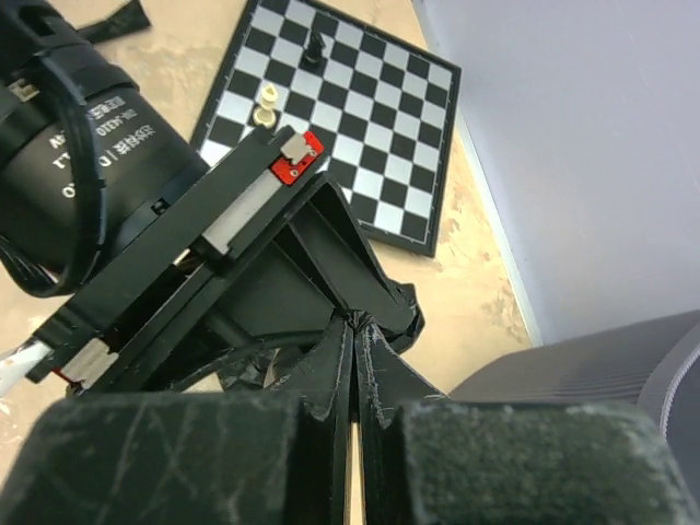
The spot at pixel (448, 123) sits 611 mm from the camera.
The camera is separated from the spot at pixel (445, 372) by 530 mm.
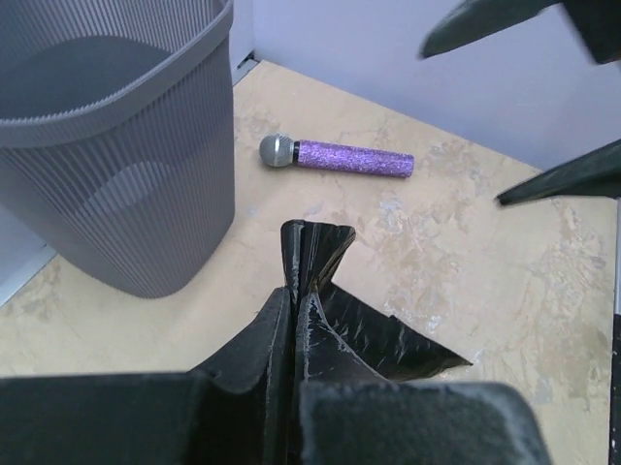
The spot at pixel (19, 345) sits 423 mm from the camera.
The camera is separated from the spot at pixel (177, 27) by 386 mm.
